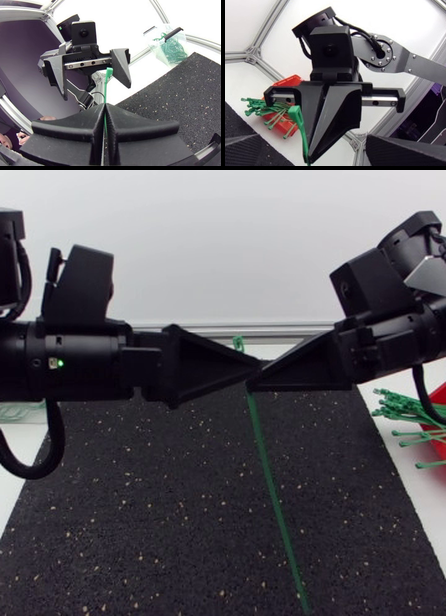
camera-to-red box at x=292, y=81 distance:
661 millimetres
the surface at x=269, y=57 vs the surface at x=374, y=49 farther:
the surface at x=269, y=57
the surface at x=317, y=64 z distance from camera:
202 millimetres
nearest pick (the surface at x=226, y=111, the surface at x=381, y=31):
the surface at x=226, y=111
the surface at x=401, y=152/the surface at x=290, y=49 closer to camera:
the surface at x=401, y=152
